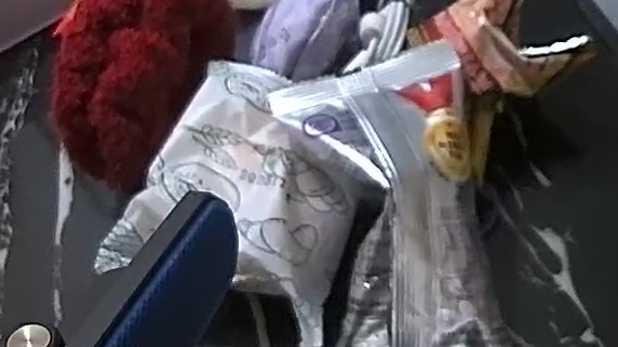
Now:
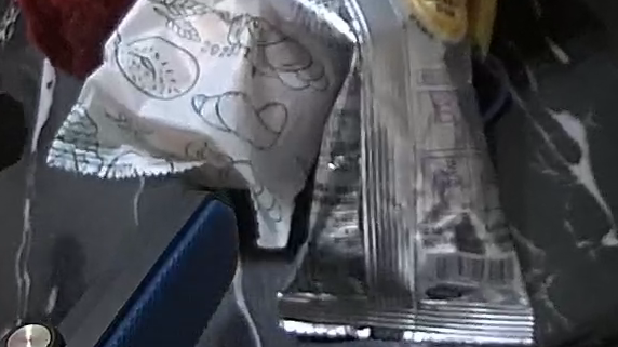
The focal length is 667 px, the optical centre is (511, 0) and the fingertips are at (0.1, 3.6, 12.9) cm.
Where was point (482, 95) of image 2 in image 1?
[481, 220]
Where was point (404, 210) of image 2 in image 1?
[425, 319]
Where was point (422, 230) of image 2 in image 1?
[440, 334]
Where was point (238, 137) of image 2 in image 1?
[280, 258]
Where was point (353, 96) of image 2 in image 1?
[387, 230]
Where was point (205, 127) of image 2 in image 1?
[251, 248]
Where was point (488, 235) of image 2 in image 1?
[492, 337]
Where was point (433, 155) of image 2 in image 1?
[450, 276]
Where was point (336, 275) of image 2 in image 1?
out of view
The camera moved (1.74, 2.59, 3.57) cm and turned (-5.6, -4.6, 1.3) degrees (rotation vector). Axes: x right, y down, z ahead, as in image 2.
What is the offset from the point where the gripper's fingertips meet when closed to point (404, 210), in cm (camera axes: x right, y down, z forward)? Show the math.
Same point in image 1: (425, 319)
Lens distortion: large, but it mostly cancels out here
With the camera's turn undone = (425, 319) rotated by (5.6, 4.6, -1.3) degrees = (488, 242)
Shift in x = 488 - 404 = 84 px
Pixels from centre = 488 - 511 = -23 px
Depth = (focal length * move right - pixels from centre * move ahead) / shift = (667 * 1.74 - (-23) * 3.57) / 84 = (1160.58 - (-82.11)) / 84 = 1242.69 / 84 = 14.8 cm
Right of the camera ≈ -2.5 cm
Down from the camera ≈ 4.9 cm
From the fingertips = (right, down, depth) - fingertips = (-2.5, 4.9, 14.8) - (0.1, 3.6, 12.9) = (-2.6, 1.3, 1.9) cm
Would the fingertips close on that exact spot? no
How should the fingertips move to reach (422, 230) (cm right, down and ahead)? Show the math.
Same point in image 1: (440, 334)
Lens distortion: large, but it mostly cancels out here
With the camera's turn undone = (440, 334) rotated by (5.6, 4.6, -1.3) degrees = (502, 256)
Shift in x = 502 - 422 = 80 px
Pixels from centre = 502 - 511 = -9 px
Depth = (focal length * move right - pixels from centre * move ahead) / shift = (667 * 1.74 - (-9) * 3.57) / 80 = (1160.58 - (-32.13)) / 80 = 1192.71 / 80 = 14.9 cm
Right of the camera ≈ -2.1 cm
Down from the camera ≈ 5.4 cm
From the fingertips = (right, down, depth) - fingertips = (-2.1, 5.4, 14.9) - (0.1, 3.6, 12.9) = (-2.2, 1.8, 2.0) cm
Would the fingertips close on that exact spot? no
